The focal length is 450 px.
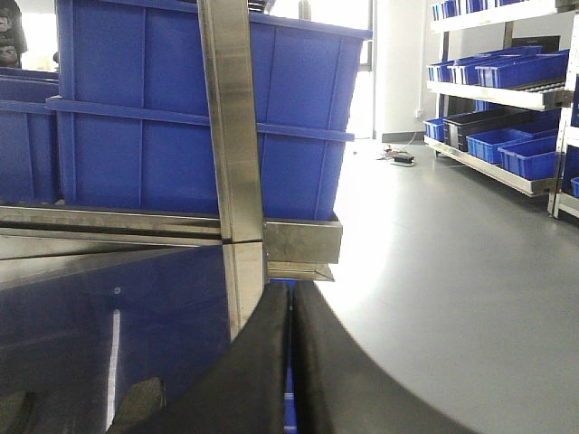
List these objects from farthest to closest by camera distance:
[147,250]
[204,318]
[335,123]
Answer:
1. [335,123]
2. [147,250]
3. [204,318]

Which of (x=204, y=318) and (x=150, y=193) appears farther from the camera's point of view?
(x=150, y=193)

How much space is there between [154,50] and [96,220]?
0.890 feet

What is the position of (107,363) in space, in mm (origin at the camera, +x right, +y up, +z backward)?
(-162, -144, -403)

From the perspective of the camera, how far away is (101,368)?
397 millimetres

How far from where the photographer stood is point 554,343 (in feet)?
6.041

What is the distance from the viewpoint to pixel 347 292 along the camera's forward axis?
6.968 feet

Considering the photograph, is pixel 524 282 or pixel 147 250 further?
pixel 524 282

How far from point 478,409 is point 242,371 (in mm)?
1718

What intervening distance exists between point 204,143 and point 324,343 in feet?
2.140

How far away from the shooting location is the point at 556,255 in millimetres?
2550

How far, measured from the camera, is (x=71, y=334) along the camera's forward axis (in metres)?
0.448

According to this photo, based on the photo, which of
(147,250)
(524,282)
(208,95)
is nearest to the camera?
(208,95)

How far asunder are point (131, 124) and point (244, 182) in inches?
8.17

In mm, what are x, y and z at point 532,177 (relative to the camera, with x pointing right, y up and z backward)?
(1770, 186, -3267)

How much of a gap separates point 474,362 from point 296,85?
1.514 metres

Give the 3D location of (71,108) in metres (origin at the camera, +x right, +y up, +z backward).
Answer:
(-0.320, 0.139, -0.662)

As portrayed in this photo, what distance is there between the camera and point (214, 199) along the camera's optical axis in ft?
2.434

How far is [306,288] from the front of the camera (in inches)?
4.42

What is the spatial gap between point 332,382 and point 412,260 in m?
2.570

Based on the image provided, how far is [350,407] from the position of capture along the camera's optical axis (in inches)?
2.53

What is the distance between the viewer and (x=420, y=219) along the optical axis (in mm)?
3112
